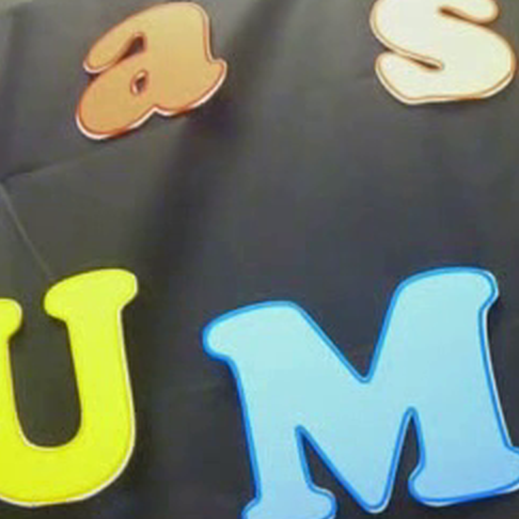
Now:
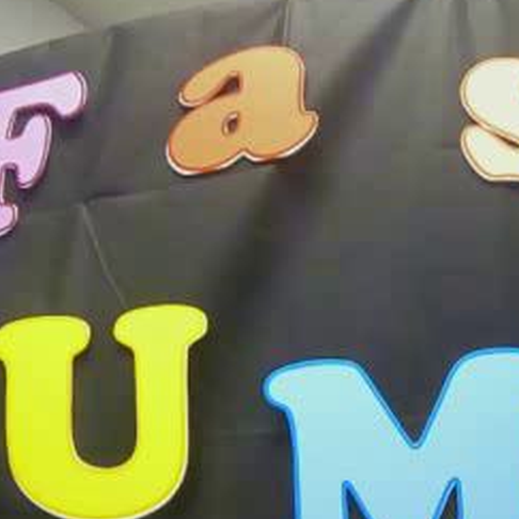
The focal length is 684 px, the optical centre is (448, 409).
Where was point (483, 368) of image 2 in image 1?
[426, 292]
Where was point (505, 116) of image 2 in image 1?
[418, 40]
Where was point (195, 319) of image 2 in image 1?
[124, 281]
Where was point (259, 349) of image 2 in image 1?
[193, 302]
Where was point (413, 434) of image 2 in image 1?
[361, 369]
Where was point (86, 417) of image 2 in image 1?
[29, 397]
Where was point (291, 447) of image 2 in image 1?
[239, 398]
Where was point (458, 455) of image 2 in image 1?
[410, 385]
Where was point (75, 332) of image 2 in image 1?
[7, 312]
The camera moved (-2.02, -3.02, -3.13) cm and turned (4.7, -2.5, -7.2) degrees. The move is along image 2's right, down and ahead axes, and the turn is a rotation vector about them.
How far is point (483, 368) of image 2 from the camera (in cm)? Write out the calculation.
Match in image 1: (426, 292)
Lens distortion: too large to triangulate
Estimated depth ≈ 80.4 cm
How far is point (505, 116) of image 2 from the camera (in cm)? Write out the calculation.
Match in image 1: (418, 40)
Lens distortion: too large to triangulate
Estimated depth ≈ 87.8 cm
